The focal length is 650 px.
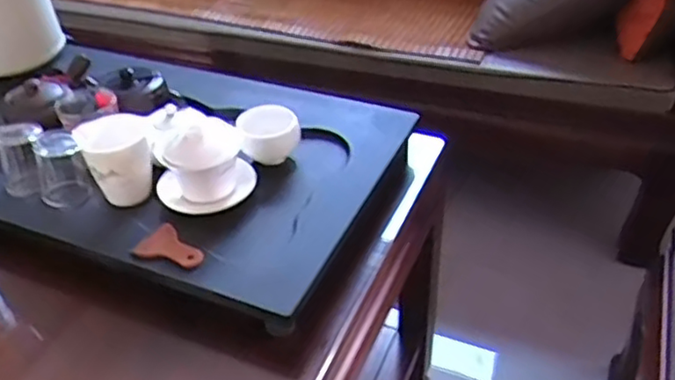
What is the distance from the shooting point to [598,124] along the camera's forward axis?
130.4 centimetres

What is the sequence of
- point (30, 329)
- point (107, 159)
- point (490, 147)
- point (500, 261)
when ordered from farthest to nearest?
point (490, 147), point (500, 261), point (30, 329), point (107, 159)

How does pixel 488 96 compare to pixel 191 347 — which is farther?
pixel 488 96

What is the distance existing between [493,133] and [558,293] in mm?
359

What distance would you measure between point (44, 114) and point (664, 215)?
129.9 cm

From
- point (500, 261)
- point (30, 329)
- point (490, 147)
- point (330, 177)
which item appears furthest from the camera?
point (490, 147)

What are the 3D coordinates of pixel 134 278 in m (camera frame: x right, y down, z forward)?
(-0.214, 0.093, 0.689)

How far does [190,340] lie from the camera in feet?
2.364

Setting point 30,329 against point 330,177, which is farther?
point 30,329

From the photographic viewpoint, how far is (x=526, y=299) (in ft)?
4.338

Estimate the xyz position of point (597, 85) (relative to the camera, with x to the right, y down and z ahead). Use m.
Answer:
(0.501, -0.201, 1.262)

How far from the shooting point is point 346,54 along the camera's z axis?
1289mm

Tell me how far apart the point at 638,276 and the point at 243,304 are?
3.347 ft

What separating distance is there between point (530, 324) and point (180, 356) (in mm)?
860

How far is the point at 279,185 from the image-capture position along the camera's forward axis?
0.775 meters

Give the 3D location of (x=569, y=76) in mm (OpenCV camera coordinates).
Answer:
(452, -222, 1277)

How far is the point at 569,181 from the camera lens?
146.2 cm

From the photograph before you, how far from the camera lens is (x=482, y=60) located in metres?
1.281

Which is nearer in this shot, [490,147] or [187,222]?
[187,222]

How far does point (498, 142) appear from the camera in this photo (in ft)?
4.694

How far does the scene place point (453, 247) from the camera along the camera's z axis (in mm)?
1271

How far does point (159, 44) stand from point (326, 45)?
1.264 feet

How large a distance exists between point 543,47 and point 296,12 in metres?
0.550
